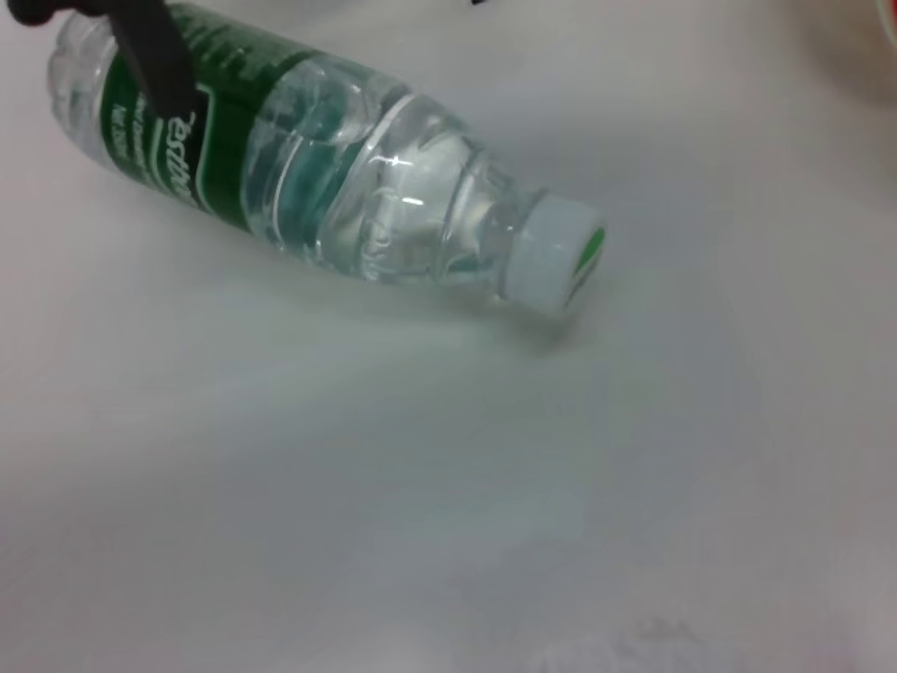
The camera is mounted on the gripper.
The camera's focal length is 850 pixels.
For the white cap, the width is 2 centimetres.
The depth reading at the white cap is 23 centimetres.
